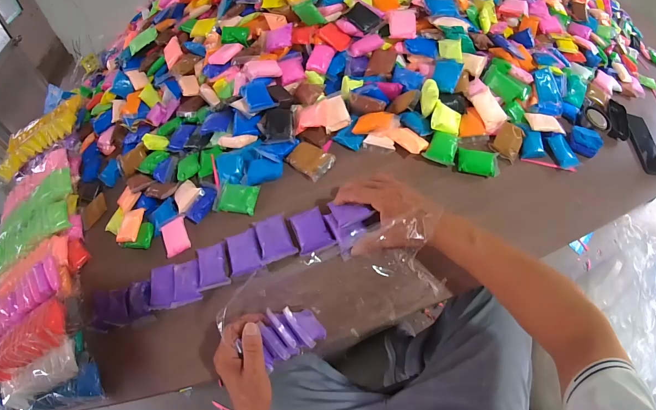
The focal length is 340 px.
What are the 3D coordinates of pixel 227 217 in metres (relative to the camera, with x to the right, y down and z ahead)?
(-0.158, 0.017, 0.518)

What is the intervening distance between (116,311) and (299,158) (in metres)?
0.390

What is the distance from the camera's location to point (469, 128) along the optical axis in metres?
0.524

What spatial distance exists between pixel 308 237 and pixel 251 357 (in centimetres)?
18.3

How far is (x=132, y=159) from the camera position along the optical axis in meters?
0.595

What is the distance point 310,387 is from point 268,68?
55.4cm

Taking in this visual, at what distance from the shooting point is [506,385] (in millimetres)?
396

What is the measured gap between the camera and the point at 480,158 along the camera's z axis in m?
0.493

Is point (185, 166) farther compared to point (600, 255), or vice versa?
point (600, 255)

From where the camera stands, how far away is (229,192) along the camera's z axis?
51.7cm

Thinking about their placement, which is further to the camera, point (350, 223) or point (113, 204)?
point (113, 204)

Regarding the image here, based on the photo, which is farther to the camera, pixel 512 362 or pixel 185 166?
pixel 185 166

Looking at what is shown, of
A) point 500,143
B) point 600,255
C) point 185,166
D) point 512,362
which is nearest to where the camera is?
point 512,362

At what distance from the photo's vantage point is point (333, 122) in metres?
0.545

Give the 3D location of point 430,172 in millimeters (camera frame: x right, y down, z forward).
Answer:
(158, -53, 510)

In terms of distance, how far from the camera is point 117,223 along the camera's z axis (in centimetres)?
53.8

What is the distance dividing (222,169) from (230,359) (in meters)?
0.307

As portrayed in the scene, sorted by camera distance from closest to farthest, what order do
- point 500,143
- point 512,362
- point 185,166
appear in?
point 512,362
point 500,143
point 185,166

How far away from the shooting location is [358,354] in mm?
950

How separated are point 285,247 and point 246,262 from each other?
0.193 feet

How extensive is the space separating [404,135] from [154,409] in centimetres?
120.5

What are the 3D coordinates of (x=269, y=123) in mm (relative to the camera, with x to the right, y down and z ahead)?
(-98, -135, 543)

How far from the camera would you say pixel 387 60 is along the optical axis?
22.22 inches
